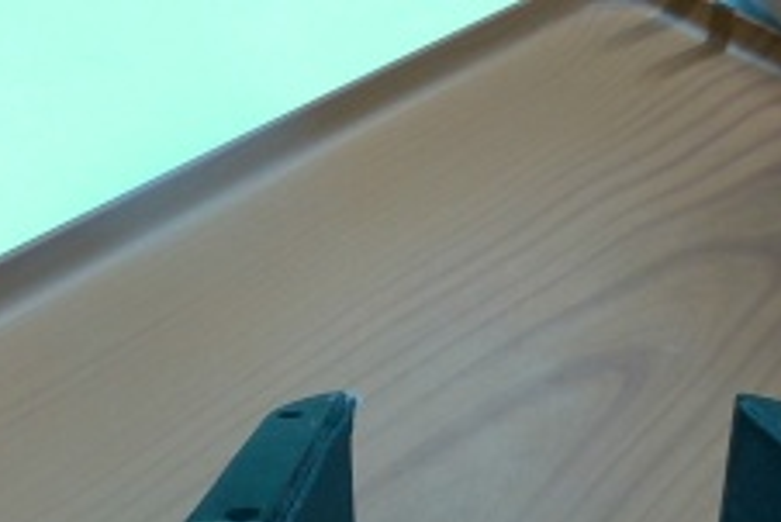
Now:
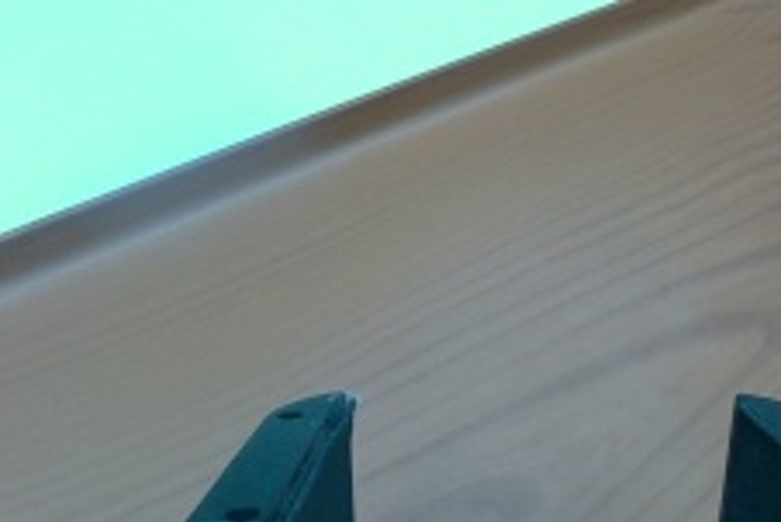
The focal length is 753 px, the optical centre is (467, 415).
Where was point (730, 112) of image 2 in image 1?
[580, 137]
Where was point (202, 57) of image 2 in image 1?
[18, 129]
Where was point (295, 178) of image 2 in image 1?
[122, 257]
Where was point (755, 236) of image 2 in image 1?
[609, 270]
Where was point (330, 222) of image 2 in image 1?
[161, 304]
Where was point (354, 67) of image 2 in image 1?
[185, 125]
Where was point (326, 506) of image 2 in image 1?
on the gripper
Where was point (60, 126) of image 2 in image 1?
out of view
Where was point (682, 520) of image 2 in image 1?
out of view
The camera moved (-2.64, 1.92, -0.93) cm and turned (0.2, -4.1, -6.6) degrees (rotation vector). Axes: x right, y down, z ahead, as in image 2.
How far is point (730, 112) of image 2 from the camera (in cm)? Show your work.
Match in image 1: (580, 137)
Lens distortion: small
With the camera's turn undone = (580, 137) rotated by (-0.2, 4.1, 6.6) degrees = (667, 154)
Disparity in x = 667 - 730 = -63 px
Pixels from centre = 667 - 467 = 200 px
Depth = (focal length × move right - pixels from centre × move ahead) / disparity = (753 × (-2.64) - 200 × (-0.93)) / (-63) = (-1987.92 - (-186)) / (-63) = -1801.92 / (-63) = 28.6 cm
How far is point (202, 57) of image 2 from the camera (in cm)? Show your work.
Match in image 1: (18, 129)
Lens distortion: small
With the camera's turn undone = (18, 129) rotated by (-0.2, 4.1, 6.6) degrees = (122, 98)
Disparity in x = 122 - 202 = -80 px
Pixels from centre = 122 - 467 = -345 px
Depth = (focal length × move right - pixels from centre × move ahead) / disparity = (753 × (-2.64) - (-345) × (-0.93)) / (-80) = (-1987.92 - 320.85) / (-80) = -2308.77 / (-80) = 28.9 cm
